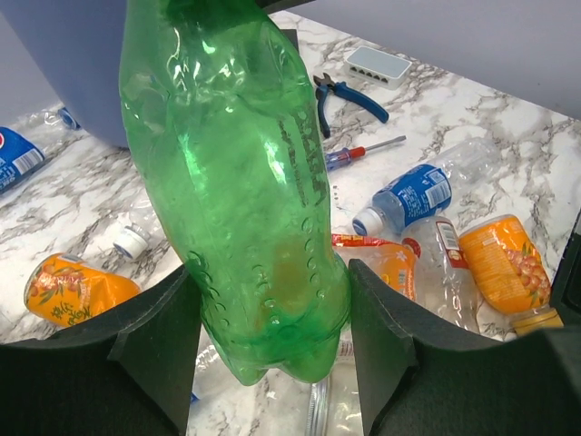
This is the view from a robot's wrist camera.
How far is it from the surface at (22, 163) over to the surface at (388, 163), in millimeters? I'd say 492 millimeters.
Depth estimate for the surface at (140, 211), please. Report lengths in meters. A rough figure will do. Depth: 0.45 meters.
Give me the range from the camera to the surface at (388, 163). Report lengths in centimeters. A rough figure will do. Roughly 51 centimeters from the viewpoint.
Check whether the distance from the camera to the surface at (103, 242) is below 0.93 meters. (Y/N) Y
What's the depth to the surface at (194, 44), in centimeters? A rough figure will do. Roughly 8 centimeters from the viewpoint.
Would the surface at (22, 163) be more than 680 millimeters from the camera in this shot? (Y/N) N
